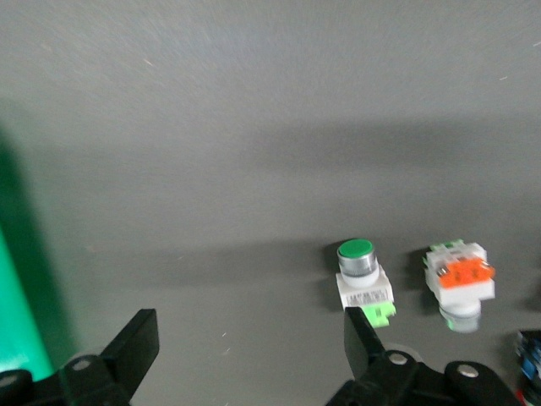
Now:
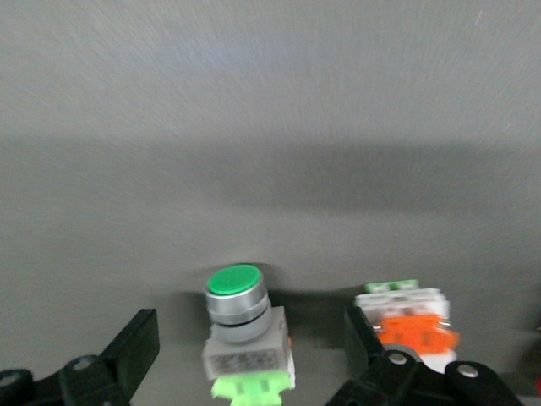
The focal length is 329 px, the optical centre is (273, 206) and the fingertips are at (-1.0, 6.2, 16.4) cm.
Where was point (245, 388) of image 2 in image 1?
[367, 314]
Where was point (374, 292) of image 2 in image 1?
[436, 250]
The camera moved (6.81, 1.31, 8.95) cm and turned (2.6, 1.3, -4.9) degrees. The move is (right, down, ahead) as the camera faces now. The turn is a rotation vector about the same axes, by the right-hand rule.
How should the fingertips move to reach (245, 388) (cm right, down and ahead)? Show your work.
In image 1: (367, 314)
Lens distortion: small
With the camera's turn undone = (367, 314) rotated by (-2.6, -1.3, 4.9) degrees = (350, 338)
Shift in x = 350 - 245 = 105 px
Pixels from centre = 350 - 273 = 77 px
Depth = (focal length * move right - pixels from centre * move ahead) / shift = (329 * 6.81 - 77 * 8.95) / 105 = (2240.49 - 689.15) / 105 = 1551.34 / 105 = 14.8 cm
Right of the camera = (x - centre x) * depth / focal length = (245 - 273) * 14.8 / 329 = -1.3 cm
Down from the camera = (y - centre y) * depth / focal length = (388 - 206) * 14.8 / 329 = 8.2 cm
Offset = (right, down, depth) - fingertips = (-1.3, 8.2, 14.8) - (-1.0, 6.2, 16.4) = (-0.3, 2.0, -1.6) cm
If I closed now, would that point be between the fingertips? no
